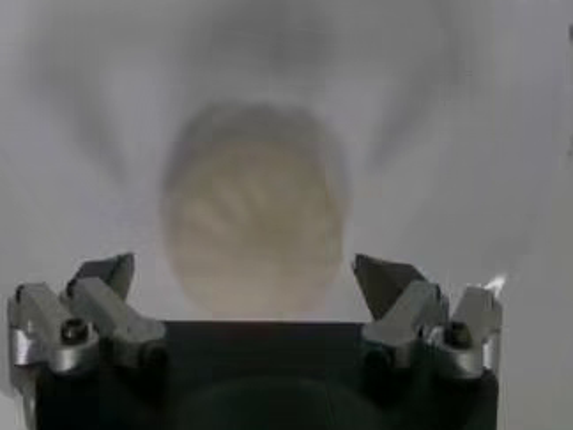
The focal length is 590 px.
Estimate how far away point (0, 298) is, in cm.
26.2
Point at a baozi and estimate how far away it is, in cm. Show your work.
Location: (253, 215)
Opposite edges: (167, 227), (340, 227)
Size in the image = 340 - 167 = 173 px
Physical size ≈ 8.1 cm
Depth = focal length × physical size / size in the image = 590 × 8.1 / 173 = 27.6 cm
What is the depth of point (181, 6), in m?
0.263
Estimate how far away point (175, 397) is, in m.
0.136
